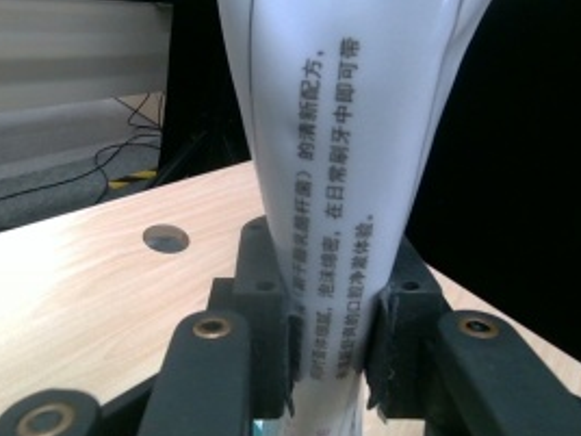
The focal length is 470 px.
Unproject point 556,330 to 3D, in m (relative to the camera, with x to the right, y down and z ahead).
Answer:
(0.625, 0.266, 1.126)

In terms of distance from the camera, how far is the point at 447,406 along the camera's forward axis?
0.073m

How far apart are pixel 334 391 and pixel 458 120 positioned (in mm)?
1123

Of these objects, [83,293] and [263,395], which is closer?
[263,395]

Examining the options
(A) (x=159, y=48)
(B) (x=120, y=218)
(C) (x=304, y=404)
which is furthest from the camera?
(A) (x=159, y=48)

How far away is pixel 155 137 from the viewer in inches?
85.57

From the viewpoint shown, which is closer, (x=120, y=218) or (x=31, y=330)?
(x=31, y=330)

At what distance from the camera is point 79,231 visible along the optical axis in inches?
18.41

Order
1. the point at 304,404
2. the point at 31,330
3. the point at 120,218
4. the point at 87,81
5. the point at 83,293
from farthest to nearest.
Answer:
the point at 87,81
the point at 120,218
the point at 83,293
the point at 31,330
the point at 304,404

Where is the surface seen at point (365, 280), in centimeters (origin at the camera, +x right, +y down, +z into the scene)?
(1.2, 1.0, 7.9)

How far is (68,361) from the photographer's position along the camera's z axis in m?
0.345

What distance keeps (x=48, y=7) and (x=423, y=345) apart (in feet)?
5.239

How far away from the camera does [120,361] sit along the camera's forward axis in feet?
1.177

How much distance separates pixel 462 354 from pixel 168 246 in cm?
45.0

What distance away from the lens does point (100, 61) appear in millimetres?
1596

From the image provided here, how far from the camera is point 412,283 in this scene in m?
0.082

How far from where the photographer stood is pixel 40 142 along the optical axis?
1742 millimetres

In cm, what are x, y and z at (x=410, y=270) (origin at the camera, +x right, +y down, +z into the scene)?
(2.2, 0.9, 8.6)

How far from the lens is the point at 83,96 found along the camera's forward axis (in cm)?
161.4

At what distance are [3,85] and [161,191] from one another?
1.119 meters

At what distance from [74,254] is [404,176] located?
0.433 meters

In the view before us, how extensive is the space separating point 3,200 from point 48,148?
320 millimetres
